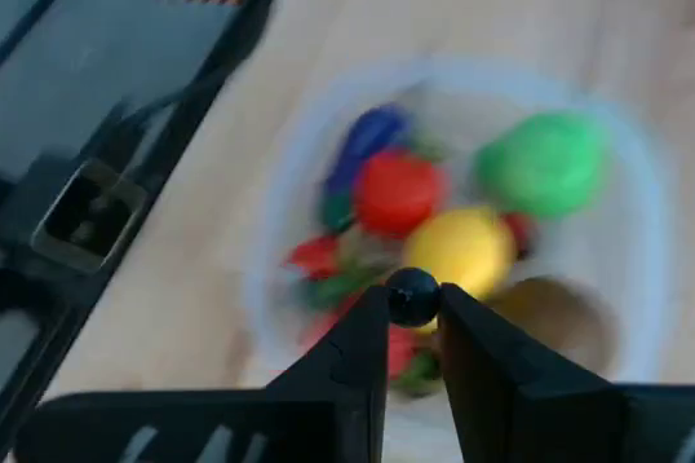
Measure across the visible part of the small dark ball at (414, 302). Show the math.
Real span ≈ 1.5 cm
Edge pixels: (409, 268), (418, 326)
Span in pixels = √((418 - 409)² + (326 - 268)²) = 59 px
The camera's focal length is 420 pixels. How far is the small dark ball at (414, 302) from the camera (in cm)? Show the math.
Depth = focal length · real span / span in pixels = 420 · 1.5 / 59 = 10.7 cm
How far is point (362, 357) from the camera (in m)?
0.068
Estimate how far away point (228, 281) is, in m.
0.222
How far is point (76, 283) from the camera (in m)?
0.222
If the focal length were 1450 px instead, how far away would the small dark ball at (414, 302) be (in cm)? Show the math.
Depth = focal length · real span / span in pixels = 1450 · 1.5 / 59 = 36.9 cm
